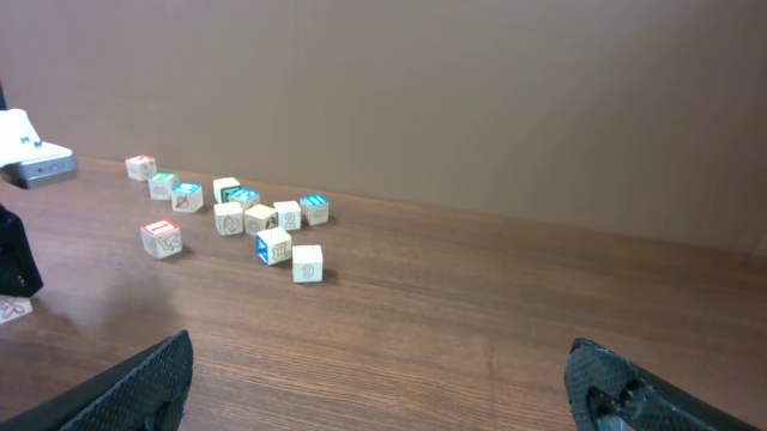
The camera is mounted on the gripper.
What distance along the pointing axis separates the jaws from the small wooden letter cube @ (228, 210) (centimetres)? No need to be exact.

About 37 centimetres, forward only.

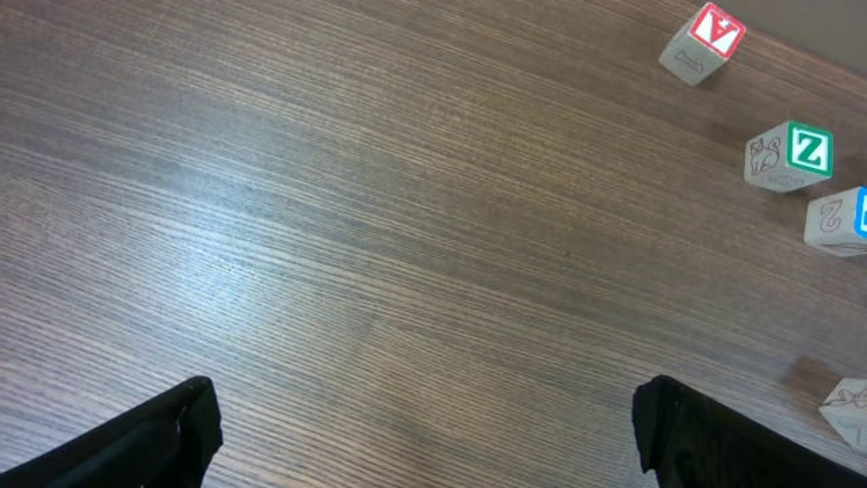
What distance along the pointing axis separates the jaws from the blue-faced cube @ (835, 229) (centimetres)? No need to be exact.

About 17 centimetres, forward only.

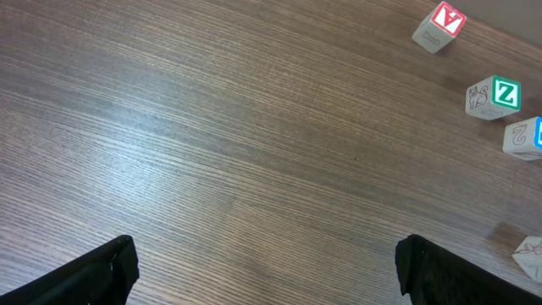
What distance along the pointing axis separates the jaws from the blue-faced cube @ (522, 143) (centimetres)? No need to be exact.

About 17 centimetres, forward only.

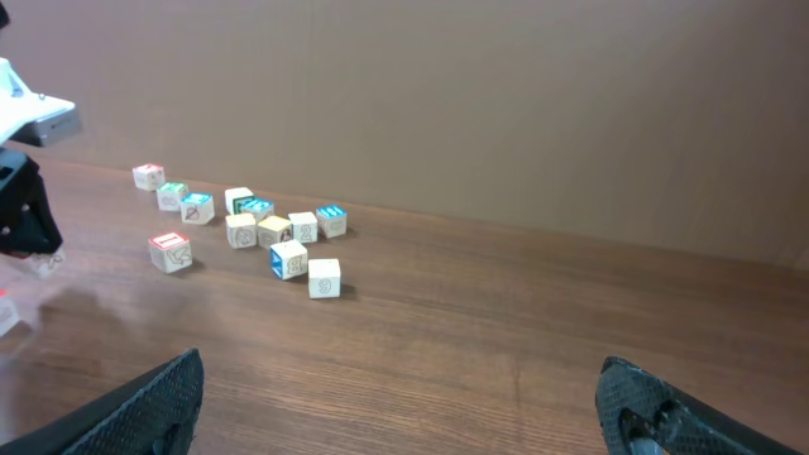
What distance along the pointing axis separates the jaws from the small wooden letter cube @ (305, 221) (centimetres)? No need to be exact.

About 39 centimetres, forward only.

